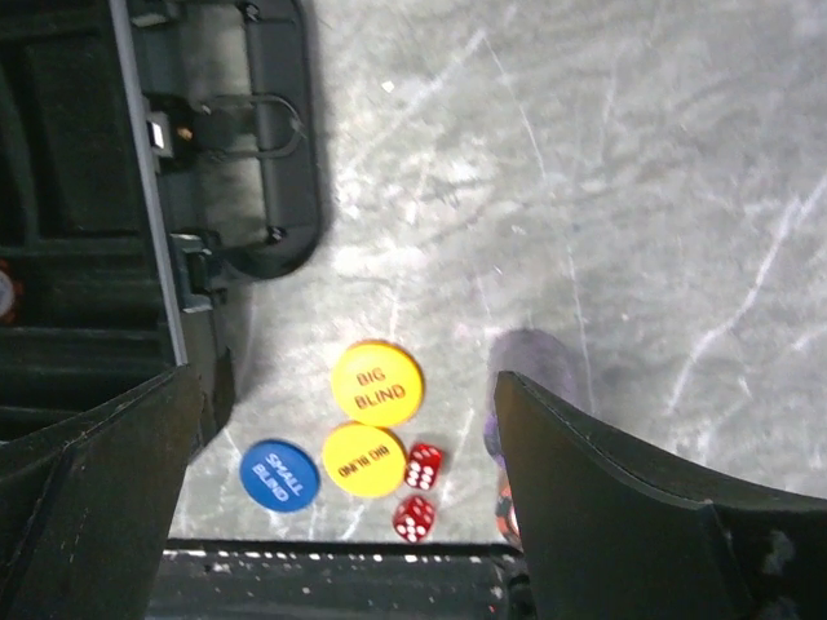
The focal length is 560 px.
fingertip approach distance the black case at x=16, y=141	6 inches.
end effector tip to the red die at x=415, y=513 distance	7 inches.
estimated depth of the yellow BIG BLIND button at x=377, y=384	12 inches.
